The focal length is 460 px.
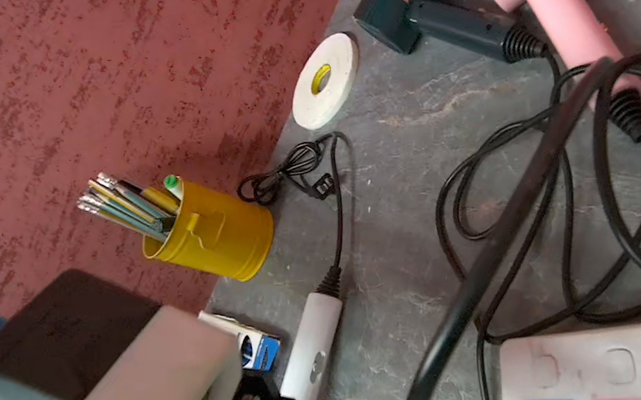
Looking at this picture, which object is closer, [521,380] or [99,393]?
[99,393]

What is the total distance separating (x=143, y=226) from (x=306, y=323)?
0.813 feet

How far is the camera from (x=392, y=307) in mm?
399

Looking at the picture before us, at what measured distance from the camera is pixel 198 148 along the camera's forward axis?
705 millimetres

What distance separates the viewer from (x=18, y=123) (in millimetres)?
612

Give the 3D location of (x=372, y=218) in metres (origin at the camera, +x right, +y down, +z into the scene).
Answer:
(0.055, 0.017, 0.457)

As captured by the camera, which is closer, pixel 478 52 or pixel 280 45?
pixel 478 52

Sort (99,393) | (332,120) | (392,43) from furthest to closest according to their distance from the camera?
(332,120) > (392,43) > (99,393)

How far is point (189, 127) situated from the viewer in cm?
69.4

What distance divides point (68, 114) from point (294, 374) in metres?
0.414

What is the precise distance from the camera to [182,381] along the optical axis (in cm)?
11.1

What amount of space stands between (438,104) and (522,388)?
0.845 feet

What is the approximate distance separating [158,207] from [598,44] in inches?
19.28

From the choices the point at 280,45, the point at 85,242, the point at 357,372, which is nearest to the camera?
the point at 357,372

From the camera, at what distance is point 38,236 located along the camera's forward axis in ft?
2.133

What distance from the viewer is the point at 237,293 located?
636mm

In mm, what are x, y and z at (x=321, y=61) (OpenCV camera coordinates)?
(8, -171, 625)

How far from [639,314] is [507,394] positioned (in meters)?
0.088

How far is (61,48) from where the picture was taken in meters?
0.610

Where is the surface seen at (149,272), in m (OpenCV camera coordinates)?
(-0.227, 0.094, 0.720)

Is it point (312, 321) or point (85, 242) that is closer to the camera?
point (312, 321)

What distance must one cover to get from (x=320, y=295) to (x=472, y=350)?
6.39 inches

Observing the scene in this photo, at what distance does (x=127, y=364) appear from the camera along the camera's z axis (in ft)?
0.365
